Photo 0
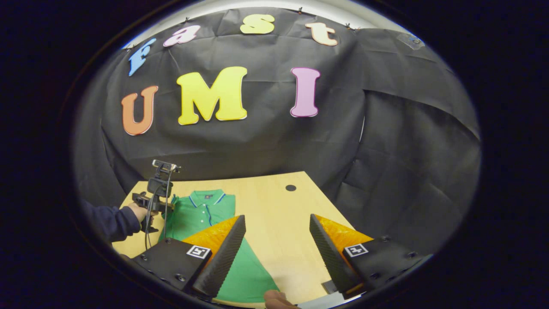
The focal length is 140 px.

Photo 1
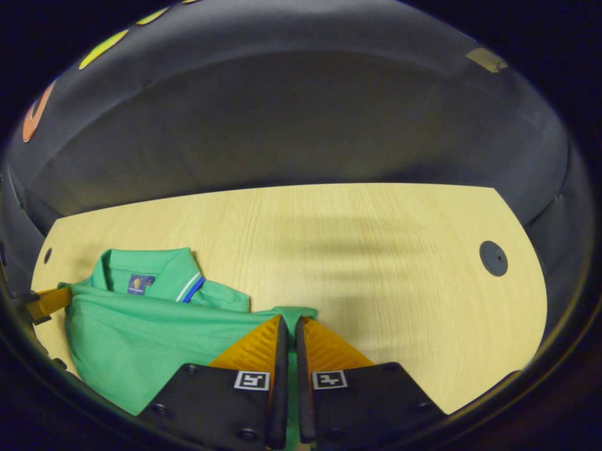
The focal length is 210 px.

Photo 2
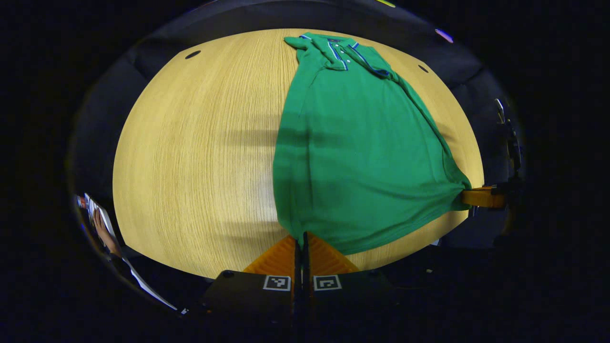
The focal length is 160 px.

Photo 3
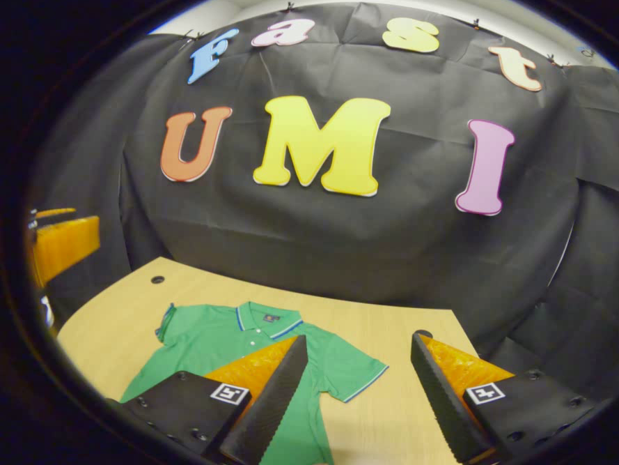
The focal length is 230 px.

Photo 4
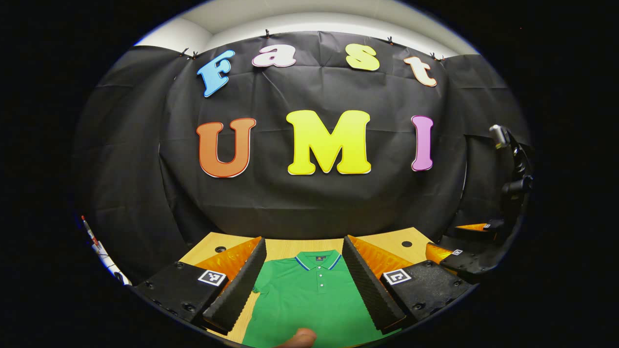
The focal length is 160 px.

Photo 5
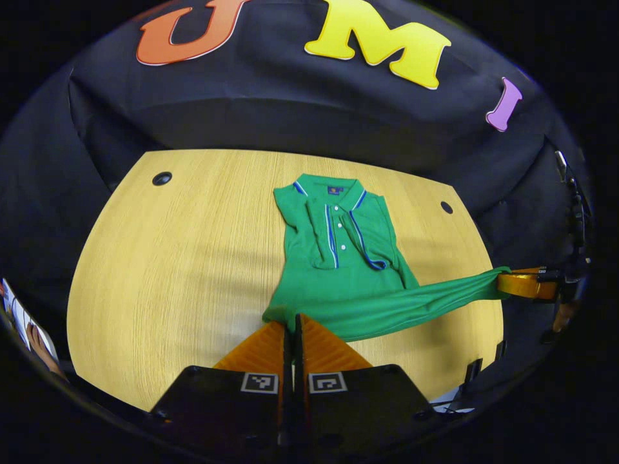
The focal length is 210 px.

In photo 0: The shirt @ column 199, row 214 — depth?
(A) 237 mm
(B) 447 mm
B
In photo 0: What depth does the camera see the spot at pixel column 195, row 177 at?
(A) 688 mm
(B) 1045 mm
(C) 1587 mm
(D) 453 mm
A
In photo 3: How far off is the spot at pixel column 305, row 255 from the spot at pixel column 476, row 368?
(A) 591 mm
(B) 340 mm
A
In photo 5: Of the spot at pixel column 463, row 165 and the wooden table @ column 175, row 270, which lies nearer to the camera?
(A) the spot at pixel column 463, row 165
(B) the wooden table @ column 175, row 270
B
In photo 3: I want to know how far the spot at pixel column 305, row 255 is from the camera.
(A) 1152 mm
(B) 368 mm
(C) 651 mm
C
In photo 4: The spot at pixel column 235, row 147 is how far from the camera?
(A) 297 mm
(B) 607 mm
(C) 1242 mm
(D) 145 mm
B
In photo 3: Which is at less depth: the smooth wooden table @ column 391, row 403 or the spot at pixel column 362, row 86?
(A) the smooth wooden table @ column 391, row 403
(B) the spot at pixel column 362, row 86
A
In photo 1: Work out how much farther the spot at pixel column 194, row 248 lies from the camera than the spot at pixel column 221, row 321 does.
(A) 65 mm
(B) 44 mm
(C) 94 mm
A
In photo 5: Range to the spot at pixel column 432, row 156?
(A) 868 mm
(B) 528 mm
B
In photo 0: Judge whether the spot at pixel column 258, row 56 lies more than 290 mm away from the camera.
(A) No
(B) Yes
B
